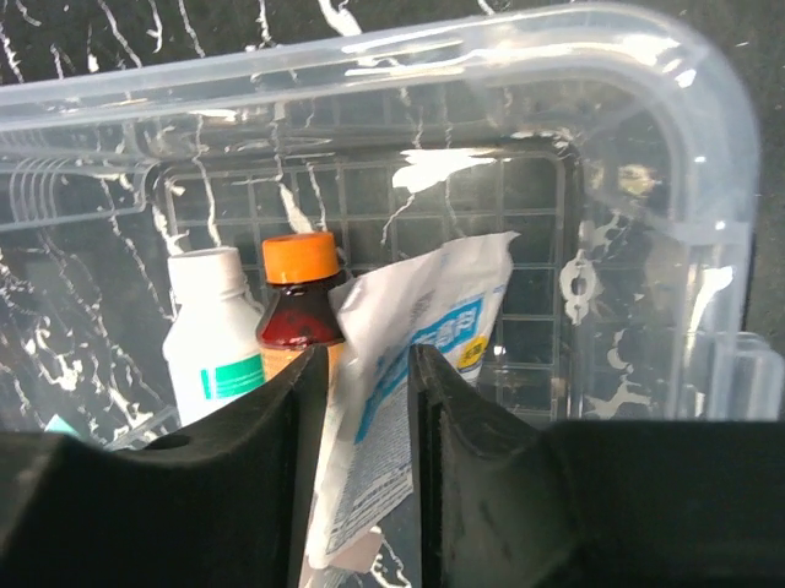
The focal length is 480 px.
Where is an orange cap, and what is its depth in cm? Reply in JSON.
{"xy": [296, 257], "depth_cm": 18.1}
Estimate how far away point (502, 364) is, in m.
0.210
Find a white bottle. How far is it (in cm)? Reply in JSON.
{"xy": [211, 348], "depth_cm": 19.8}
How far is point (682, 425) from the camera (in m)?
0.034
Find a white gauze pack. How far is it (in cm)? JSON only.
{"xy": [439, 297], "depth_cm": 16.5}
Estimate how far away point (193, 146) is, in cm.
22.1
